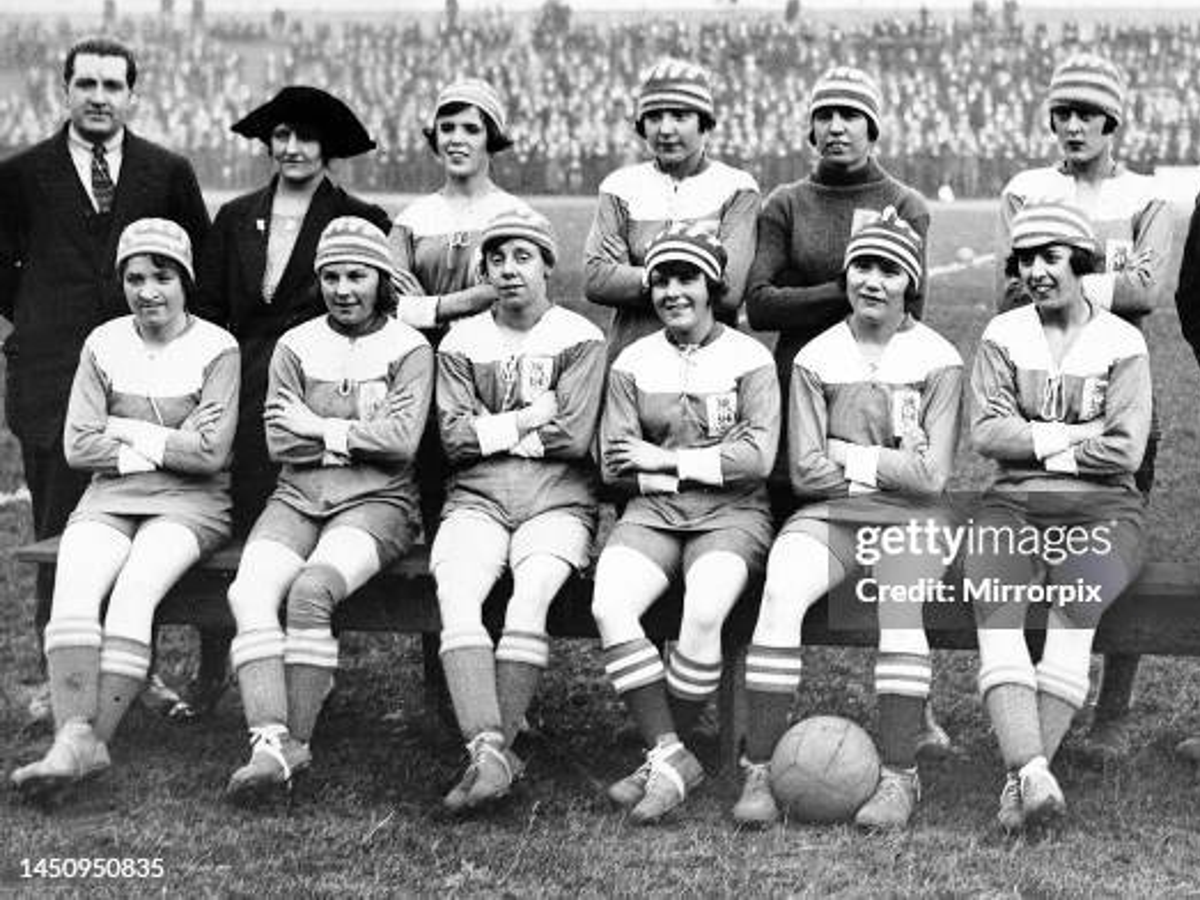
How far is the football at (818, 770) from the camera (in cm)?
502.3
